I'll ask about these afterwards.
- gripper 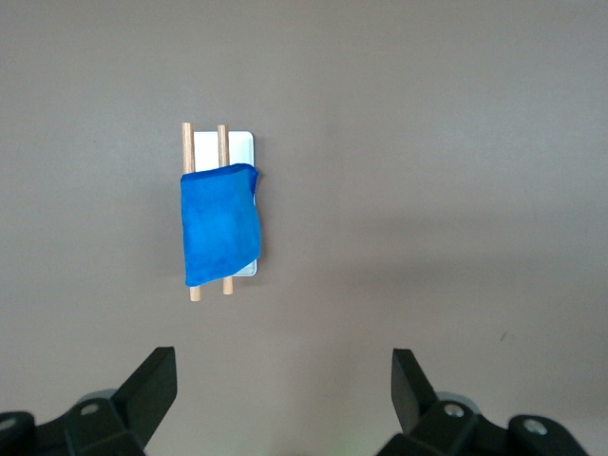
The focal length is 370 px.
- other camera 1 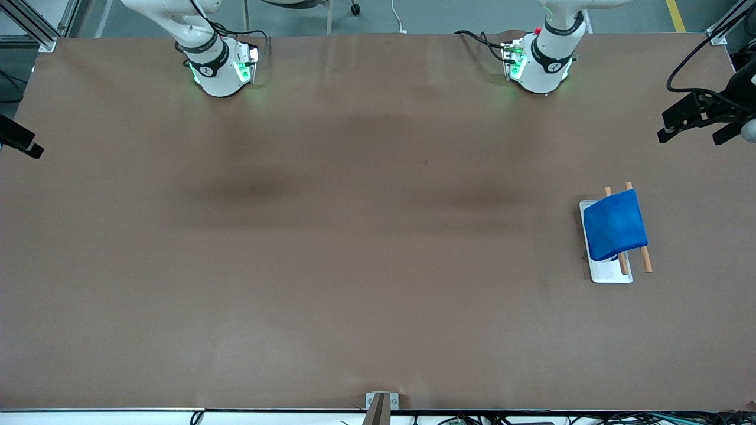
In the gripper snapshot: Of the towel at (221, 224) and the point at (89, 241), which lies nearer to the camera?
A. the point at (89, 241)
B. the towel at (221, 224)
B. the towel at (221, 224)

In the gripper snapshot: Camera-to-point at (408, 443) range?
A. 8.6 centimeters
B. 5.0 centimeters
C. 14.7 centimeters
A. 8.6 centimeters

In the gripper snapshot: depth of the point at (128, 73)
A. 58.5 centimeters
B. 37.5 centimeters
A. 58.5 centimeters

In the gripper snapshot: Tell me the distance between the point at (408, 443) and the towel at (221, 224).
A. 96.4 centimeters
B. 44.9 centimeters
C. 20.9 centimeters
B. 44.9 centimeters

